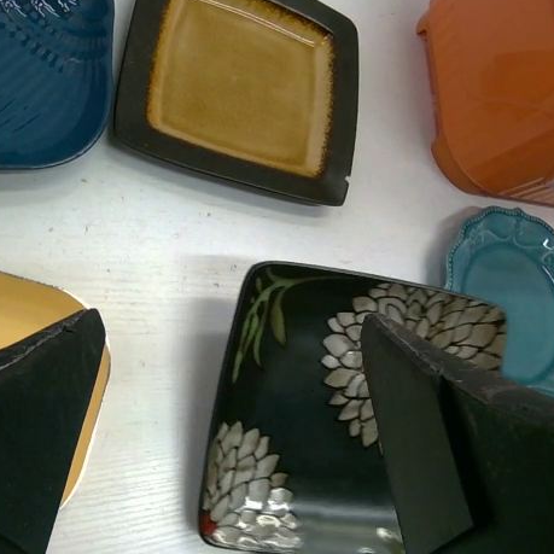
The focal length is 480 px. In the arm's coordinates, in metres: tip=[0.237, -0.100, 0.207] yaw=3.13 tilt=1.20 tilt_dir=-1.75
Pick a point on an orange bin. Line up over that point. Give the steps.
Orange bin: at (536, 53)
Where the gripper would land: (125, 366)
Error right in the picture ~ 0.261 m
Error up in the picture ~ 0.229 m
Picture right, in the arm's axes = (cos(yaw), sin(yaw)) = (cos(3.13), sin(3.13)) = (-1.000, 0.012)
Picture up, in the arm's axes = (-sin(yaw), cos(yaw)) = (-0.012, -1.000)
Move = error right * picture right + error up * picture up = 0.261 * (-1.000, 0.012) + 0.229 * (-0.012, -1.000) = (-0.264, -0.226) m
Goal = tip + move = (0.237, -0.100) + (-0.264, -0.226) = (-0.027, -0.326) m
Distance to move = sqrt((-0.264)**2 + (-0.226)**2) = 0.348 m
Lined up before moving (within 0.02 m)? 0.348 >= 0.02, so no
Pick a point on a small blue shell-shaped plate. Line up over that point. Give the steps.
Small blue shell-shaped plate: at (509, 261)
Where the gripper would land: (125, 366)
Error right in the picture ~ 0.367 m
Error up in the picture ~ 0.113 m
Picture right, in the arm's axes = (cos(yaw), sin(yaw)) = (cos(3.13), sin(3.13)) = (-1.000, 0.012)
Picture up, in the arm's axes = (-sin(yaw), cos(yaw)) = (-0.012, -1.000)
Move = error right * picture right + error up * picture up = 0.367 * (-1.000, 0.012) + 0.113 * (-0.012, -1.000) = (-0.368, -0.109) m
Goal = tip + move = (0.237, -0.100) + (-0.368, -0.109) = (-0.131, -0.209) m
Distance to move = sqrt((-0.368)**2 + (-0.109)**2) = 0.384 m
Lined up before moving (within 0.02 m)? 0.384 >= 0.02, so no
